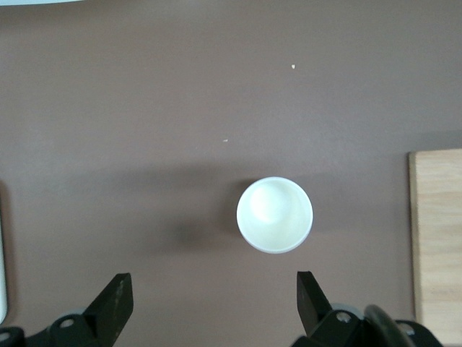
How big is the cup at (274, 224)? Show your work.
Real size ≈ 8.4 cm
Edges: (274, 177), (274, 253)
Apparent size = 253 − 177 = 76 px
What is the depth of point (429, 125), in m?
0.343
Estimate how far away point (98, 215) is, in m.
0.382
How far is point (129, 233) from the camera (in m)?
0.380
